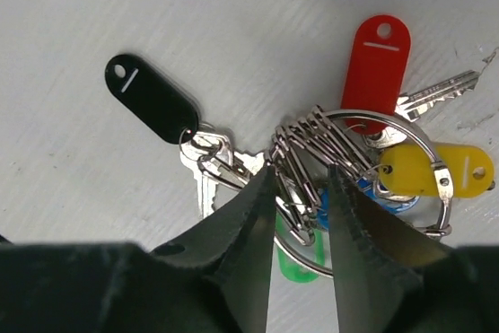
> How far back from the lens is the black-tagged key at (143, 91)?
Along the camera's viewing axis, the black-tagged key at (143, 91) is 6.7in out.
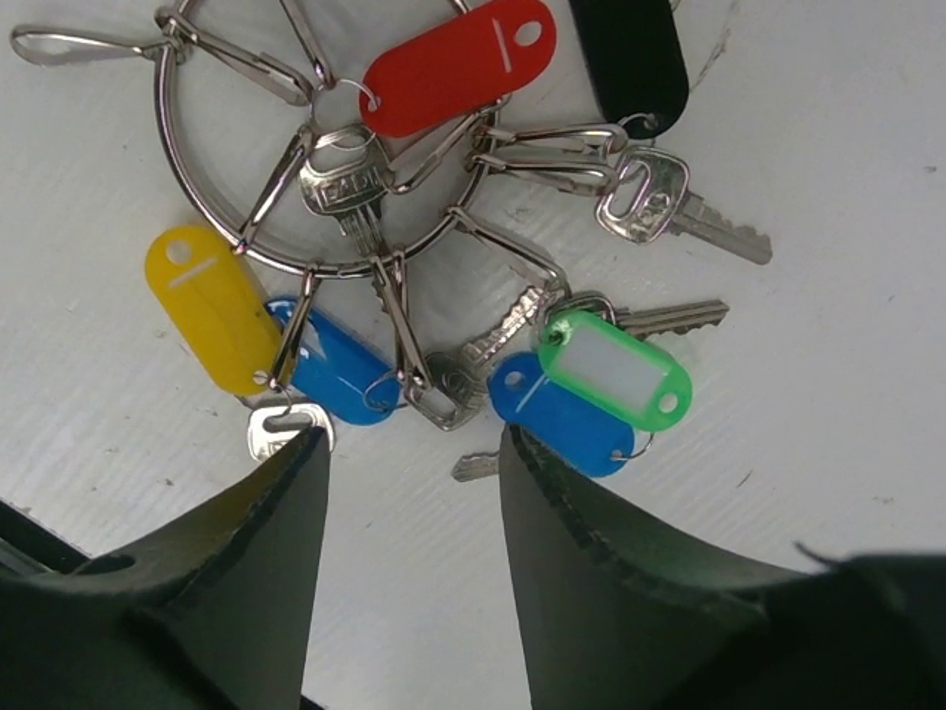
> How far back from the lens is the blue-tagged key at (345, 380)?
Along the camera's viewing axis, the blue-tagged key at (345, 380) is 7.2in out.
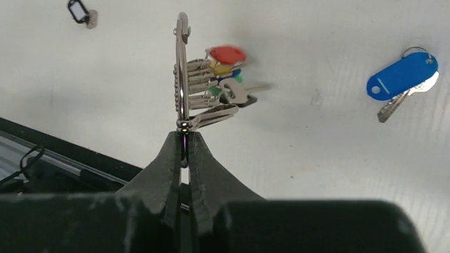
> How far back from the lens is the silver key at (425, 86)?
Along the camera's viewing axis, the silver key at (425, 86) is 9.0in out.
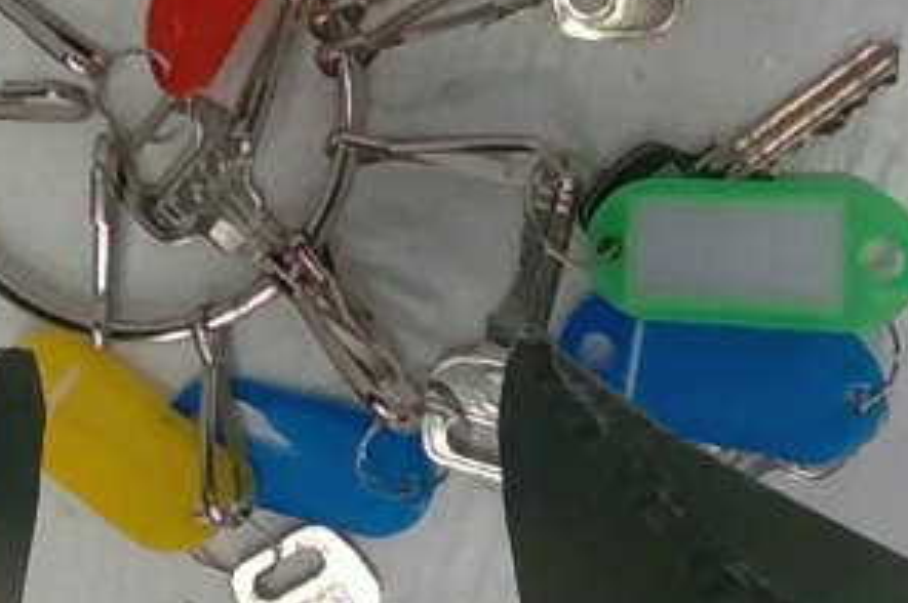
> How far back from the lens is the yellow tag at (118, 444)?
Along the camera's viewing axis, the yellow tag at (118, 444) is 9.2in out.
